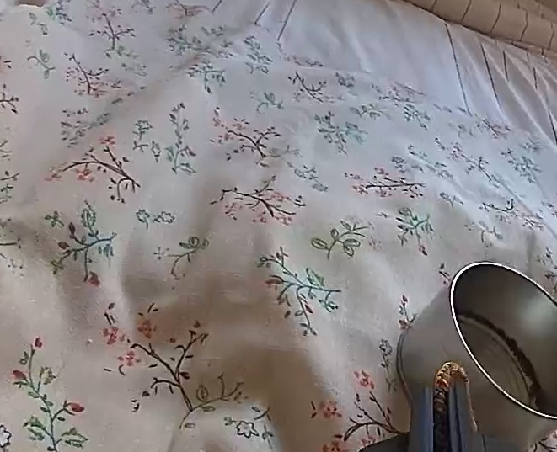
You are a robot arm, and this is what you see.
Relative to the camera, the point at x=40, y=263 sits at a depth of 237mm.
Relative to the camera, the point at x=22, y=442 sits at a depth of 178mm.
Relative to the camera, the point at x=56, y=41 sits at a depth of 378mm.
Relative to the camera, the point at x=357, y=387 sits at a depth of 228mm.
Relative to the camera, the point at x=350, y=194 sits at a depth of 349mm.
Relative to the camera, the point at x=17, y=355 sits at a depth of 203mm.
